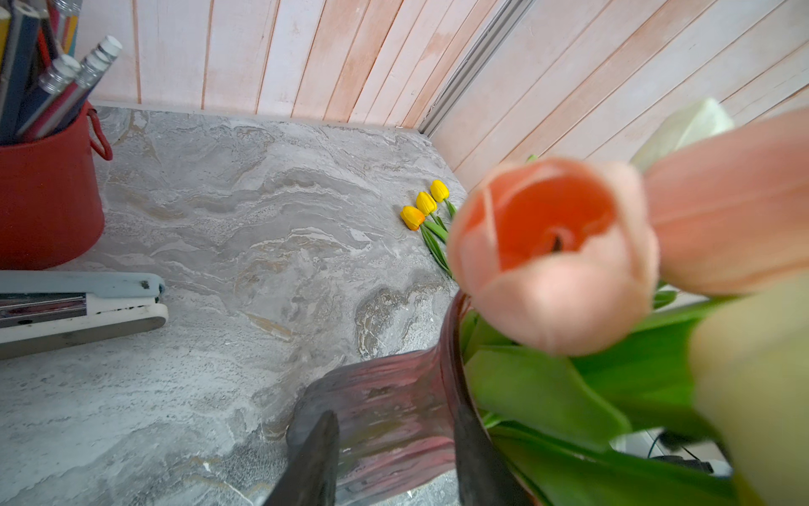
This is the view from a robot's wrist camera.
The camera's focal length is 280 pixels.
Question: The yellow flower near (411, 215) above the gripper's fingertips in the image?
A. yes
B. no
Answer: A

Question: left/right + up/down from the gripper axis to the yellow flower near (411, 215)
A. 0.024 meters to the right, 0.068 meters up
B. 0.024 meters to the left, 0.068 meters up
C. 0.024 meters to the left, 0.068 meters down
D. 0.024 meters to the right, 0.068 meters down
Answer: D

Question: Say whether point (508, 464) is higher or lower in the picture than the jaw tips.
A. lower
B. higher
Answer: A

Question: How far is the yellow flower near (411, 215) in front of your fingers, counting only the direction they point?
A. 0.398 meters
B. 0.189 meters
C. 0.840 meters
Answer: A

